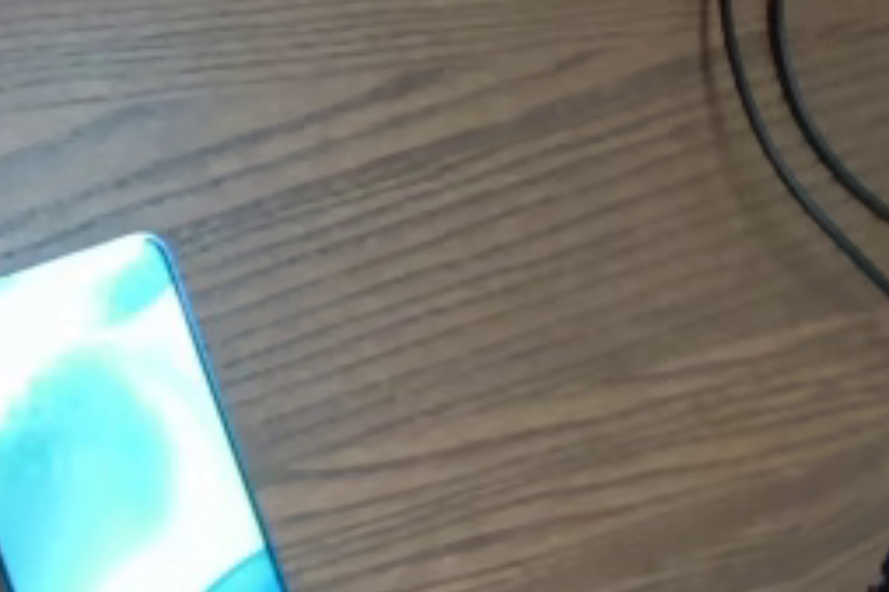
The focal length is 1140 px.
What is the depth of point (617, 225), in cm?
42.0
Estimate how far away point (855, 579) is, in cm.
44.2
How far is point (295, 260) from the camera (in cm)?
36.6
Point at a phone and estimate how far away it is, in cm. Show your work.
Position in the image: (64, 355)
Endpoints: (4, 577), (248, 491)
Size in pixels = sqrt((248 - 4)^2 + (577 - 491)^2) = 259 px
Actual size ≈ 7.2 cm
Distance from the camera = focal length * actual size / size in pixels = 1140 * 7.2 / 259 = 31.7 cm
